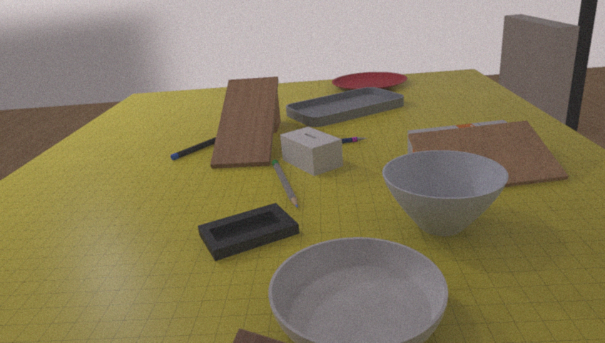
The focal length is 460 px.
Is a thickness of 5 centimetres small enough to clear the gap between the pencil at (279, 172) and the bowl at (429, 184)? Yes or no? yes
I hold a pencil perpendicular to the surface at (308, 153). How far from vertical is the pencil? 90 deg
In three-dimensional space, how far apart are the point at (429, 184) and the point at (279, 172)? 18 centimetres
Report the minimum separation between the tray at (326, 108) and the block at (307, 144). 10 centimetres
